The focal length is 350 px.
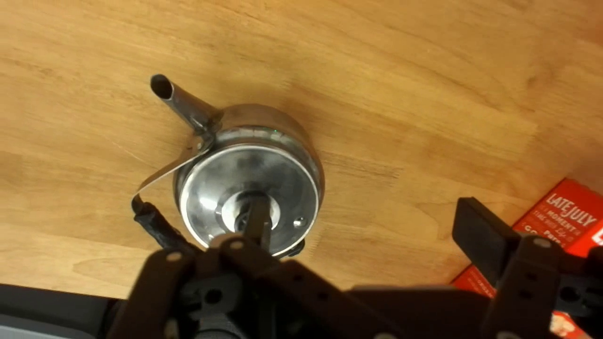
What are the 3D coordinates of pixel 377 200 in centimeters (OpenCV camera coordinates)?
(7.3, 2.9, 34.0)

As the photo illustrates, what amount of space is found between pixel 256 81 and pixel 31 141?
181 millimetres

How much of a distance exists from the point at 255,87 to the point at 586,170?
0.346 metres

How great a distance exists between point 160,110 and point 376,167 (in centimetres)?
19.2

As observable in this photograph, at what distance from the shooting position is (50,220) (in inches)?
11.93

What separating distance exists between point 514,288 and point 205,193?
168mm

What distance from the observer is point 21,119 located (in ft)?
0.856

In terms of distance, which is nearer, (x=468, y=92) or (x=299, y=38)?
(x=299, y=38)

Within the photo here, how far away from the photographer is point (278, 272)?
9.2 cm

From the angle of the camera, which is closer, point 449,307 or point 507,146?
point 449,307

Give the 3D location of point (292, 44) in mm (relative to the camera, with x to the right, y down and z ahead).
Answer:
(-7, -96, 262)

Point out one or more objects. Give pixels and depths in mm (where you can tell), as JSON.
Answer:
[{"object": "black-wrapped handle", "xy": [159, 228]}, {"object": "spout", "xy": [186, 106]}, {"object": "lid", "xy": [264, 174], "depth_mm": 211}]

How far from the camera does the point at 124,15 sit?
23.9 cm

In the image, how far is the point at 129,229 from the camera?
0.318 meters

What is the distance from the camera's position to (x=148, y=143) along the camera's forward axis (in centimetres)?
28.3

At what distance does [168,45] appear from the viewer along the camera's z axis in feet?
0.824

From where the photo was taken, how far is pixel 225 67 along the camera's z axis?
26.3 centimetres

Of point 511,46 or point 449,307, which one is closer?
point 449,307
